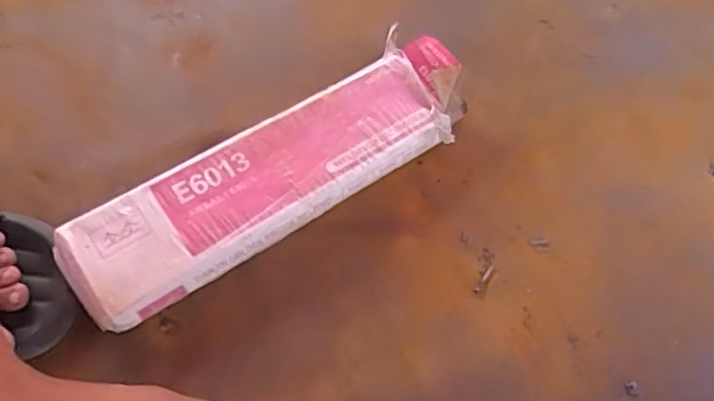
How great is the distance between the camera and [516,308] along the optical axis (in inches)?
19.37

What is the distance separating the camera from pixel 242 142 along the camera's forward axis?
1.631ft

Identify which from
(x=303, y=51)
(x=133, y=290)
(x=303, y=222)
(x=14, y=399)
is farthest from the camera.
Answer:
(x=303, y=51)

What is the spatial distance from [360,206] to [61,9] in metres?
0.344

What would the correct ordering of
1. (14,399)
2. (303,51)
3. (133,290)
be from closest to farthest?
1. (14,399)
2. (133,290)
3. (303,51)

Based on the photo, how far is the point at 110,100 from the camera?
54.9 centimetres

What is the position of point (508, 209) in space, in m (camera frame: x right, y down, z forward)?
(0.126, 0.008, 0.527)

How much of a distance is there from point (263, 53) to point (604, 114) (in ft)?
1.021

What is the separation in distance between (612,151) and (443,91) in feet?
0.524

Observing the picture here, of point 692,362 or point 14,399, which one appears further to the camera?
point 692,362

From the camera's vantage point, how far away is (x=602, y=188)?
1.763 feet

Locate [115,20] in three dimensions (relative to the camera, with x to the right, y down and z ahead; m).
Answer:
(-0.224, -0.167, 0.587)

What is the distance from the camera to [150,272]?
0.448 m

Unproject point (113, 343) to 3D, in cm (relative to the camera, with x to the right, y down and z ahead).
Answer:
(-17.9, 10.6, 46.6)

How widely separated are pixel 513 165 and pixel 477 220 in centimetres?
6.3

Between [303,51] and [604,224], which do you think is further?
[303,51]

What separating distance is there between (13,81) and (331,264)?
327mm

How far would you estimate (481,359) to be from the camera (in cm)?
47.2

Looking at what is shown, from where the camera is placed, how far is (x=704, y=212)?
0.538 m

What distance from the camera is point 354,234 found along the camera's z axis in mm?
508

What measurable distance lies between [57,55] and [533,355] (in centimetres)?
48.5

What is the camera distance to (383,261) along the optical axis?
49.9 centimetres
